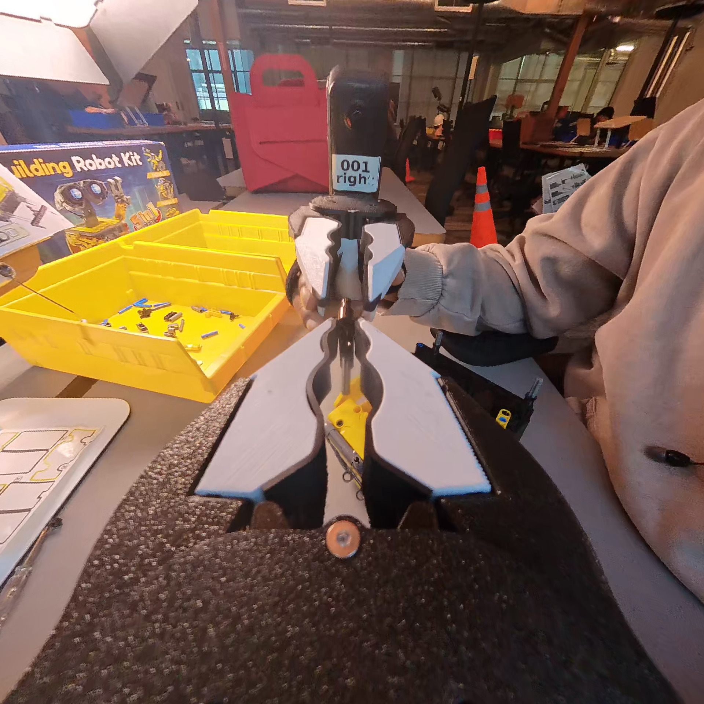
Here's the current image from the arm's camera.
**Question:** Am I right that the box at 91,182 is closer to the camera than the table at 125,449, or not?
**Answer:** no

**Question:** From this vantage point, how far off is the spot at 598,43 (centimeters)?
**Answer:** 463

**Question:** Along the viewing direction, how far away is the bin at 114,354 (centimeters)?
**Answer:** 31

